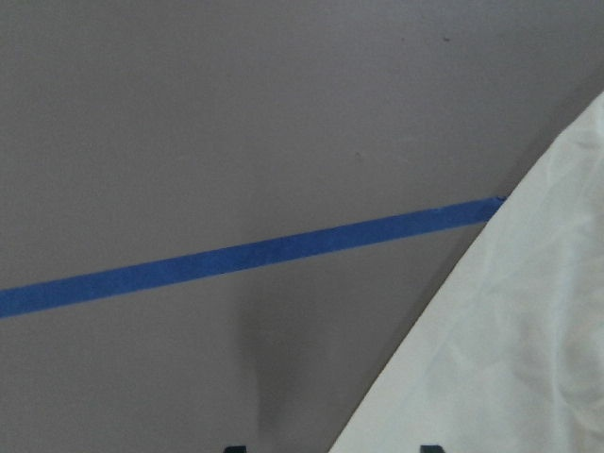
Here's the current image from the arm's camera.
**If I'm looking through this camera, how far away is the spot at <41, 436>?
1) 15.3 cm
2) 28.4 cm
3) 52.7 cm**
1) 15.3 cm

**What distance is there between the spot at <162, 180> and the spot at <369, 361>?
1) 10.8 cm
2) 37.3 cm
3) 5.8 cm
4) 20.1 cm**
1) 10.8 cm

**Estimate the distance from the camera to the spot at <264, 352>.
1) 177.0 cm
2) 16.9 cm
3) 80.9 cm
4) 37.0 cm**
2) 16.9 cm

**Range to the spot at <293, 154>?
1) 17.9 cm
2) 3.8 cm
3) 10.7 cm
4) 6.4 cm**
1) 17.9 cm

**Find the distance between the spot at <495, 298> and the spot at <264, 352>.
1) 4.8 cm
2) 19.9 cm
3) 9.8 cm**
3) 9.8 cm

